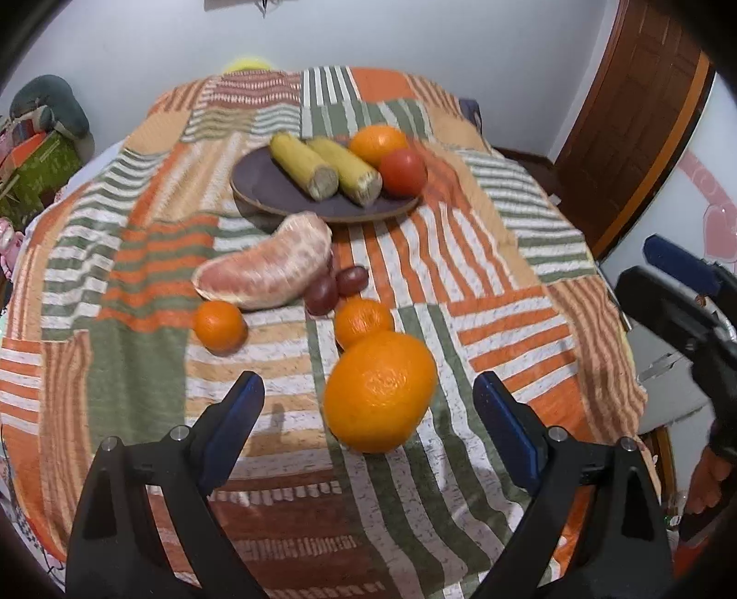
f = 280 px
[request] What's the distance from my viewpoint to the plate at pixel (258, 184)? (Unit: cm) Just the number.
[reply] 24
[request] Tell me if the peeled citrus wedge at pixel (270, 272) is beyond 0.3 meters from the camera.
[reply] no
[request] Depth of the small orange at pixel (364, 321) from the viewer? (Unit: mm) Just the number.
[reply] 165
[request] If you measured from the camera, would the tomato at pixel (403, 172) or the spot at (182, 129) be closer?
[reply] tomato at pixel (403, 172)
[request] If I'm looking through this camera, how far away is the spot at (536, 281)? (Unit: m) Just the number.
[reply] 0.25
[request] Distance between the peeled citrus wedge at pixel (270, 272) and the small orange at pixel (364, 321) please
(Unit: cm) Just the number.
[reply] 7
